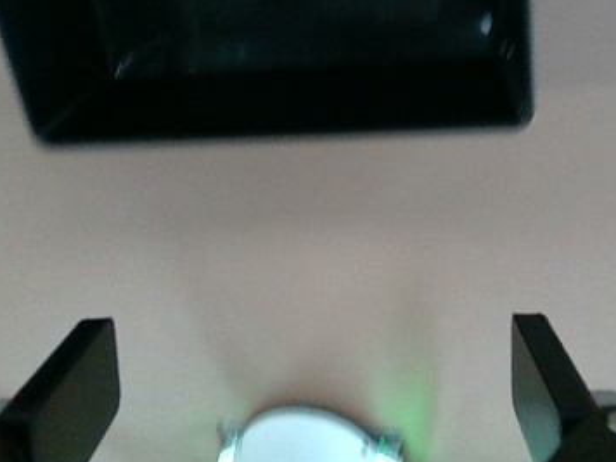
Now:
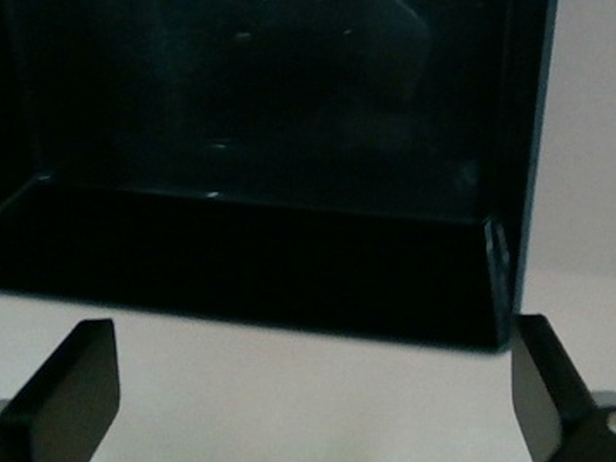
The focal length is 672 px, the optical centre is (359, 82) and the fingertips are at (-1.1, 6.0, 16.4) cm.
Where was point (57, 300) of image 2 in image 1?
[153, 141]
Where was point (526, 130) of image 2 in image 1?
out of view
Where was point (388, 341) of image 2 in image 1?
[429, 130]
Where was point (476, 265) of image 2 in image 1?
[494, 74]
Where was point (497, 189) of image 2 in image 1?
[505, 12]
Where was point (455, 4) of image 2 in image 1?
out of view
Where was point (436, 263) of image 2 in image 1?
[461, 79]
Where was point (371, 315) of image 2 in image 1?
[411, 116]
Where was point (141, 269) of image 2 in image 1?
[216, 113]
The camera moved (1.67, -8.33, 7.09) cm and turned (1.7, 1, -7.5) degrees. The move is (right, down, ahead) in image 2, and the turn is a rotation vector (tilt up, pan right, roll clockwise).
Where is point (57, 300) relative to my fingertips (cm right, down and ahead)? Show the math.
Same point in image 1: (153, 141)
Lens distortion: small
With the camera's turn undone = (153, 141) rotated by (-1.7, -1, 7.5) degrees = (132, 133)
Shift in y = 133 - 300 = -167 px
Pixels from centre = 133 - 82 = 51 px
Depth = (focal length * move down - pixels from centre * move ahead) / shift = (672 * (-8.33) - 51 * 7.09) / (-167) = (-5597.76 - 361.59) / (-167) = -5959.35 / (-167) = 35.7 cm
Right of the camera ≈ -16.2 cm
Down from the camera ≈ 11.7 cm
From the fingertips = (right, down, depth) - fingertips = (-16.2, 11.7, 35.7) - (-1.1, 6.0, 16.4) = (-15.1, 5.7, 19.3) cm
Is that point where the fingertips would close? no
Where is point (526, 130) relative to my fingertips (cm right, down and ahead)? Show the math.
Same point in image 1: out of view, so can't triangulate
Depth ≈ 30.0 cm
Right of the camera = (x - centre x) * depth / focal length = (526 - 359) * 30.0 / 672 = 7.5 cm
Down from the camera = (y - centre y) * depth / focal length = (130 - 82) * 30.0 / 672 = 2.1 cm
From the fingertips = (right, down, depth) - fingertips = (7.5, 2.1, 30.0) - (-1.1, 6.0, 16.4) = (8.6, -3.9, 13.6) cm
Is that point where the fingertips would close? no
